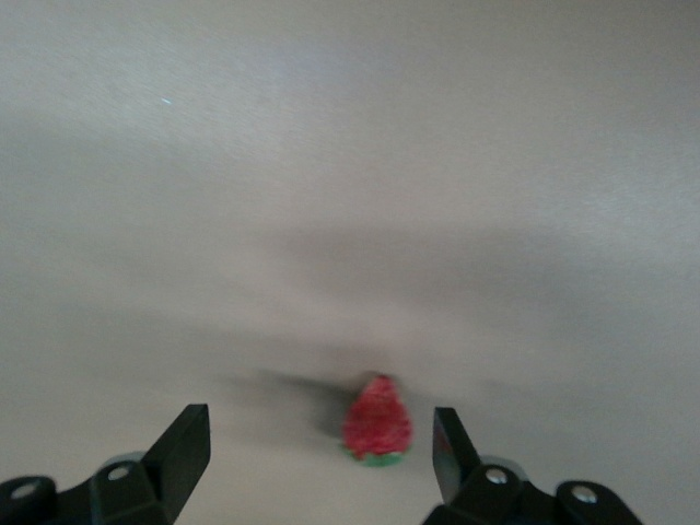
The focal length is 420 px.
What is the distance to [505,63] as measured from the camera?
0.168m

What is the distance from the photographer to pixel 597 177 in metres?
0.176

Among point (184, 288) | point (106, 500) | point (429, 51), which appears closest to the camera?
point (106, 500)

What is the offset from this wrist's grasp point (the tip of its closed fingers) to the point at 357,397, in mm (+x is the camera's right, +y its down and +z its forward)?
(13, 3, 35)

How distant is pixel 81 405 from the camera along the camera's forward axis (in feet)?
0.659

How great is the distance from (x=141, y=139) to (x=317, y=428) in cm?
15.1

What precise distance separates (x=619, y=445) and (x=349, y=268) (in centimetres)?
15.6

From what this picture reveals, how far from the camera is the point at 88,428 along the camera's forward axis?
0.203 metres

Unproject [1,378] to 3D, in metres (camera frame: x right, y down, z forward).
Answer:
(-0.166, 0.054, 0.199)

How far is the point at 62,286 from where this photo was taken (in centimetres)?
18.9

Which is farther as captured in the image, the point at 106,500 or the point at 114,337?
the point at 114,337

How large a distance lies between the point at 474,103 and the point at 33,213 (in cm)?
19.4

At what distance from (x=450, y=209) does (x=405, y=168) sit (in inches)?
1.01

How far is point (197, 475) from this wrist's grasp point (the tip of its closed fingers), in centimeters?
4.9

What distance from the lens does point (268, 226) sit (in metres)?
0.183

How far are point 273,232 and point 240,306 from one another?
0.037 m

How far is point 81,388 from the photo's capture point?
0.653 ft

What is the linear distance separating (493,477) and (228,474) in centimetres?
15.0

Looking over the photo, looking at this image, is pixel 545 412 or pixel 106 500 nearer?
pixel 106 500

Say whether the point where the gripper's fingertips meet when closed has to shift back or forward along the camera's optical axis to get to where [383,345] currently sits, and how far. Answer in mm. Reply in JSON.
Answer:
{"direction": "forward", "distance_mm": 29}

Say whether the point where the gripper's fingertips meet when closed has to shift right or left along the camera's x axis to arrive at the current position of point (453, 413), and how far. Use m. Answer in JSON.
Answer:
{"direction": "right", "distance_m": 0.044}

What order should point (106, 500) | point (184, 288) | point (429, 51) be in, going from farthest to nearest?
1. point (184, 288)
2. point (429, 51)
3. point (106, 500)

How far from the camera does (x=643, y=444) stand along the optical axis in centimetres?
20.0

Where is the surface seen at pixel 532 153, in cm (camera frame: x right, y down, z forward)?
(7.4, -4.6, 17.5)

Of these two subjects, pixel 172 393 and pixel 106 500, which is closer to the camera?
pixel 106 500

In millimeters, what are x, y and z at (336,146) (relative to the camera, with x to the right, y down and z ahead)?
(-7, -49, 175)

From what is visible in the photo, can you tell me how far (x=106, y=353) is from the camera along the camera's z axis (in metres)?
0.196
